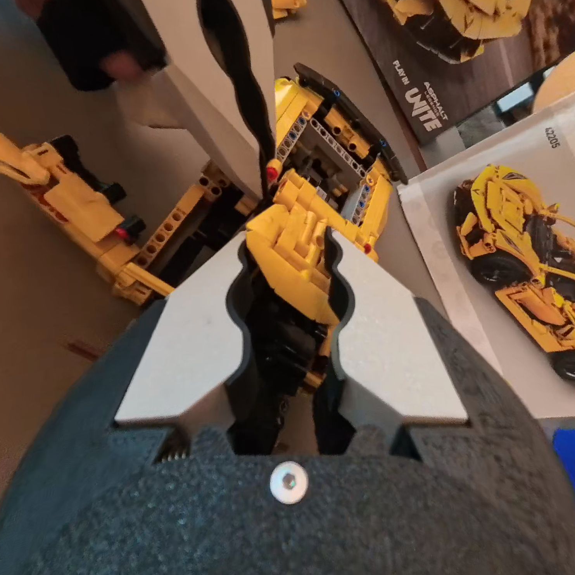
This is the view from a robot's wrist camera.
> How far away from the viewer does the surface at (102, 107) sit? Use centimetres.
17.2 centimetres.
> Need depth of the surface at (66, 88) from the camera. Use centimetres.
16.3 centimetres.
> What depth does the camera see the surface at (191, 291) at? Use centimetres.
9.8 centimetres.
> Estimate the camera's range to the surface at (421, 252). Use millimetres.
326 millimetres.
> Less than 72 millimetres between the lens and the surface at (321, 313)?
No.
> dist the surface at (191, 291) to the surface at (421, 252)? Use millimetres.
289 millimetres.
